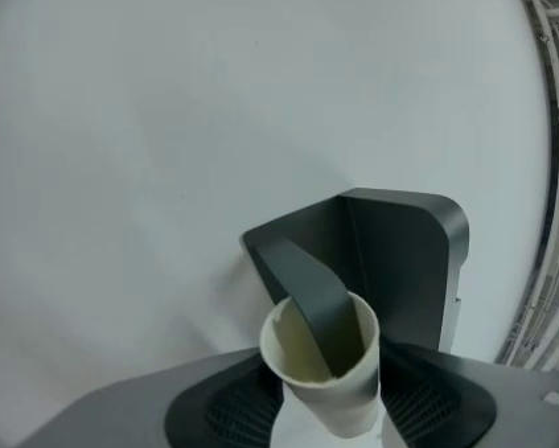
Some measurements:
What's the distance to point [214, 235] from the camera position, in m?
0.148 m.
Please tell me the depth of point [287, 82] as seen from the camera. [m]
0.139 m.
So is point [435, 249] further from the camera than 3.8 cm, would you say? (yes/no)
Yes.
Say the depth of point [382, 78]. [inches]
6.1 in.
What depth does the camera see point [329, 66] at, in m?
0.143 m.
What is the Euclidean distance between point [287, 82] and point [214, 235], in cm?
12.4 cm.
